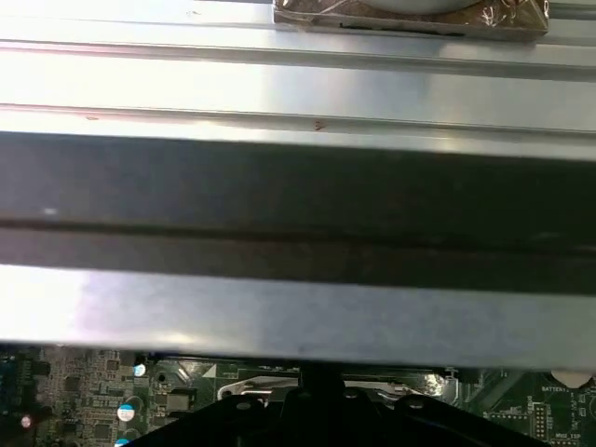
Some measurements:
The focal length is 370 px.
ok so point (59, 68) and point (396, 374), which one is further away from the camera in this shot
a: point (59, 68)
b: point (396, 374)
a
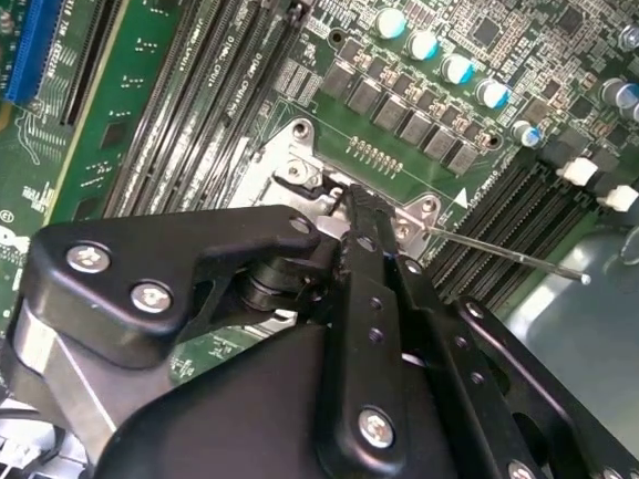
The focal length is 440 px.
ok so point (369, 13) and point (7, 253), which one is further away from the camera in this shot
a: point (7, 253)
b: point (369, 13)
a
